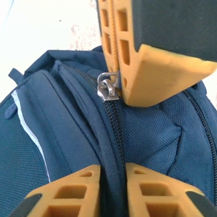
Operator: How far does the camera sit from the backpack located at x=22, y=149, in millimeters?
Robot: 148 millimeters or so.
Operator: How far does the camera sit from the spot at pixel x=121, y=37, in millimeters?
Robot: 65 millimeters or so.
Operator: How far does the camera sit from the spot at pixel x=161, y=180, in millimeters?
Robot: 72 millimeters or so.
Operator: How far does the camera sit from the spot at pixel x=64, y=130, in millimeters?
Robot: 119 millimeters or so.
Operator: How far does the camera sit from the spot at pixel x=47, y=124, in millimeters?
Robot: 134 millimeters or so.
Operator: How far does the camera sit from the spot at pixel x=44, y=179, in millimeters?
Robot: 125 millimeters or so.
